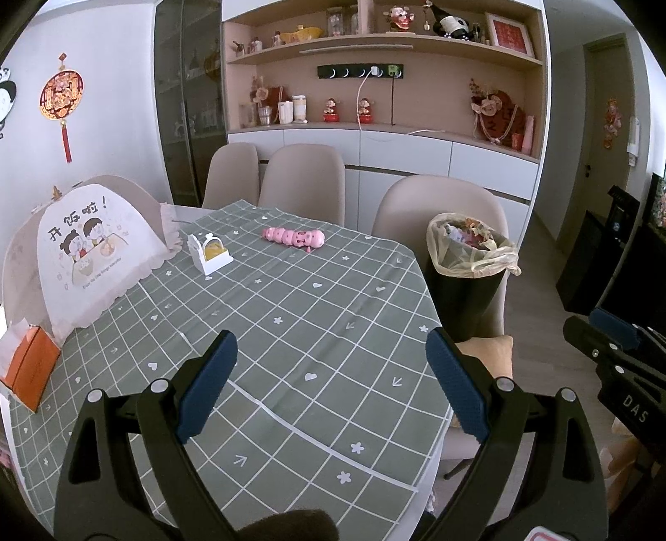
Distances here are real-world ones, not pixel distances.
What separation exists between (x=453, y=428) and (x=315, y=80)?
169.0cm

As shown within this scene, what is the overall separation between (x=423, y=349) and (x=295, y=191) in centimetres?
94.5

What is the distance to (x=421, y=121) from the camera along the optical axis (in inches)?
44.66

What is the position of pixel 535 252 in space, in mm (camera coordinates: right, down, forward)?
(1976, -168, 1937)

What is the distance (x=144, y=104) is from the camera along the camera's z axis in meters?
1.279

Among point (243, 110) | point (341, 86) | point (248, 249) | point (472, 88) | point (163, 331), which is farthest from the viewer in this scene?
point (243, 110)

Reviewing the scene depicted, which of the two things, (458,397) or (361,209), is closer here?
(458,397)

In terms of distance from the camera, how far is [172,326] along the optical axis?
35.1cm

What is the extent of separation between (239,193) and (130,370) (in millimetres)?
1206

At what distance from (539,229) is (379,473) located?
130.76 inches

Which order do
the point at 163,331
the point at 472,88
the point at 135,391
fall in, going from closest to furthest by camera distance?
the point at 135,391 → the point at 163,331 → the point at 472,88

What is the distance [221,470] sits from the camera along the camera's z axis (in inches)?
7.43

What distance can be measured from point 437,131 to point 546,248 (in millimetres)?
2014

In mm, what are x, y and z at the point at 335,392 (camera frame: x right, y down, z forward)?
(3, 144, 281)

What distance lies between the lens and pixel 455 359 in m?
0.084

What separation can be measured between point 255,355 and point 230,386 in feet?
0.192

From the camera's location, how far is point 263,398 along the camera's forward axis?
269mm

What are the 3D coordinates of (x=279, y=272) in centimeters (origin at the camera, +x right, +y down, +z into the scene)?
(-10.0, 0.4, 46.9)

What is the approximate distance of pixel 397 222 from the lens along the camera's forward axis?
25.21 inches

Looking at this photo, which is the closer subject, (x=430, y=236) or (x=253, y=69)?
(x=430, y=236)

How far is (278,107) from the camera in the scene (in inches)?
47.61

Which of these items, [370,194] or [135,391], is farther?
[370,194]

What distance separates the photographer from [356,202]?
49.18 inches
